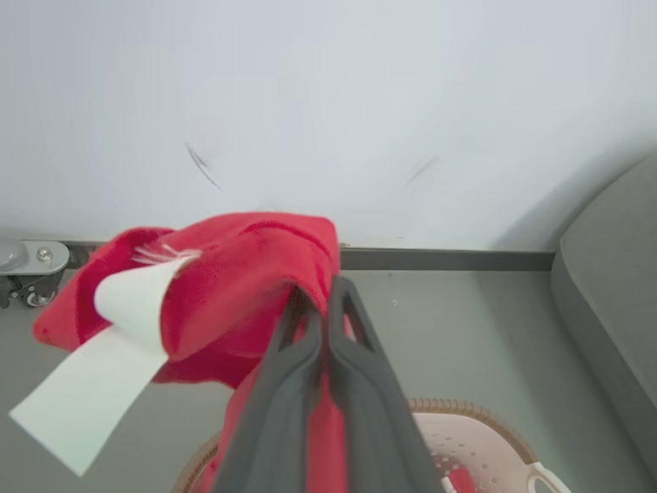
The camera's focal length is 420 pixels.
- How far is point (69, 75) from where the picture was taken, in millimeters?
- 358 mm
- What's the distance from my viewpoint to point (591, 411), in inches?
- 22.7 in
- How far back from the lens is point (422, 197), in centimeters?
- 55.9 cm
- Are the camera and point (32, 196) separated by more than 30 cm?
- Yes
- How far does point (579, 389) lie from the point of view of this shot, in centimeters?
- 59.3 cm
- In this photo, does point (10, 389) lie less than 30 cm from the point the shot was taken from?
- No
